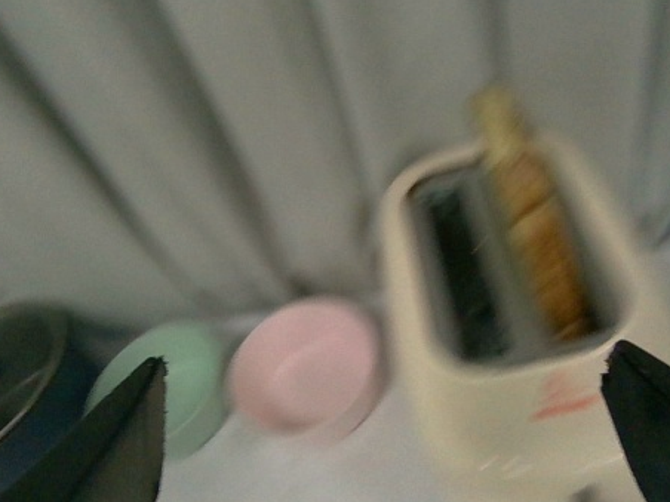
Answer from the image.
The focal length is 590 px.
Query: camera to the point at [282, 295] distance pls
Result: 51.1 centimetres
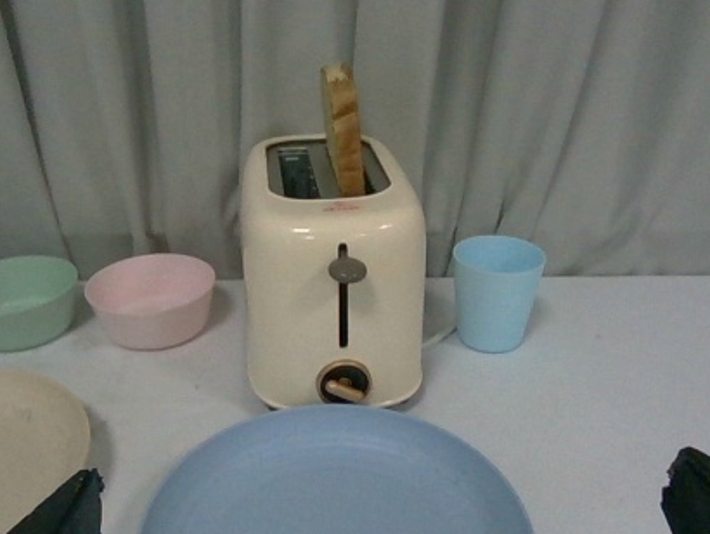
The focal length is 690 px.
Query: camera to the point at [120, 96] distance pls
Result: 60.0 centimetres
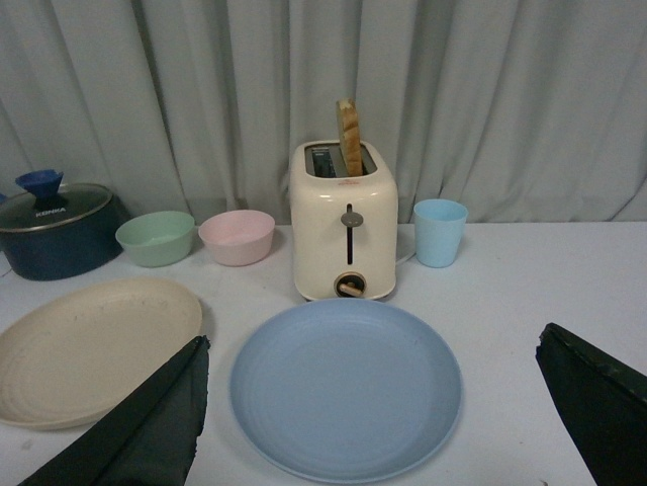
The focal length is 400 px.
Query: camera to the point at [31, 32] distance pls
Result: 55.1 centimetres
